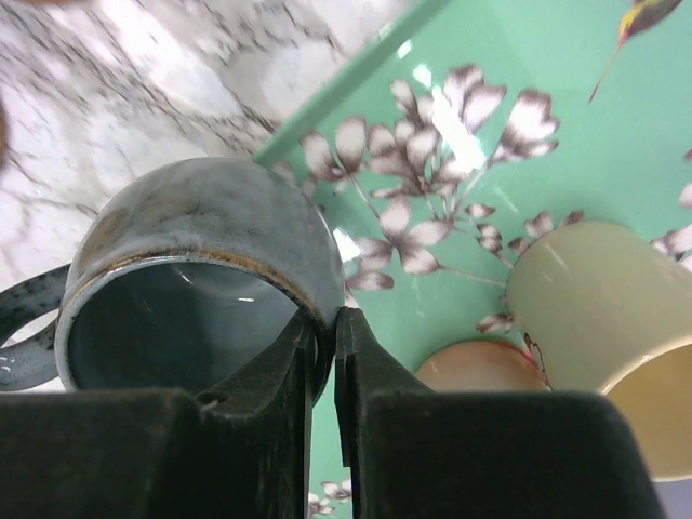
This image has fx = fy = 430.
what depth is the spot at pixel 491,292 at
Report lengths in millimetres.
247 millimetres
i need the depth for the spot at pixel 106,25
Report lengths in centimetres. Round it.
19 centimetres
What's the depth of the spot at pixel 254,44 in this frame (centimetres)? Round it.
19 centimetres
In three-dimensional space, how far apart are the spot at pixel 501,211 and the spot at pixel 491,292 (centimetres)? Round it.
5 centimetres
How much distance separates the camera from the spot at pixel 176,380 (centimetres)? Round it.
16 centimetres
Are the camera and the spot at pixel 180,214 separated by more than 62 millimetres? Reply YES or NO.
YES
